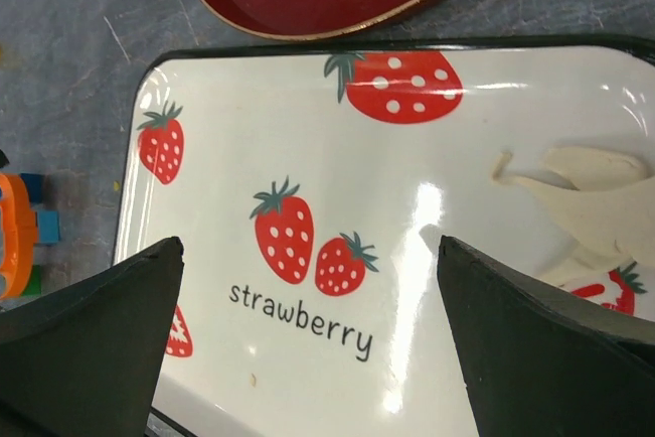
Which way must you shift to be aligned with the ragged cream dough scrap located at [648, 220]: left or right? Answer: right
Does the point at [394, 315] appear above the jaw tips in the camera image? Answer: no
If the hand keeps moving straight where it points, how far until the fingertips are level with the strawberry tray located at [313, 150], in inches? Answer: 4.2 inches
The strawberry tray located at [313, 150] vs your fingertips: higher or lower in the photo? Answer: higher
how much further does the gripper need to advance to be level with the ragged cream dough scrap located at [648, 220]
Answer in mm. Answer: 12 millimetres
